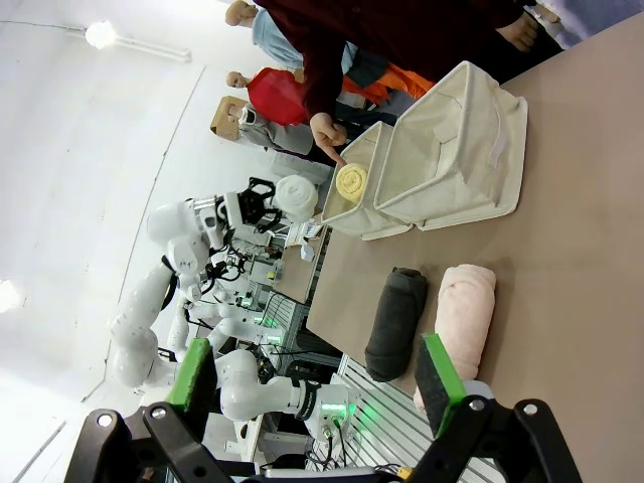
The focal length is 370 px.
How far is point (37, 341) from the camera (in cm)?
367.4
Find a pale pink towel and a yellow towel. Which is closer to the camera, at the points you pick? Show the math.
Pale pink towel: pixel (465, 307), depth ≈ 45.9 cm
Yellow towel: pixel (351, 181), depth ≈ 77.8 cm
Comparison: 45.9 < 77.8
Closer to the camera: pale pink towel
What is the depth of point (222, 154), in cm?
454.7
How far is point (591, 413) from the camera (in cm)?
28.1
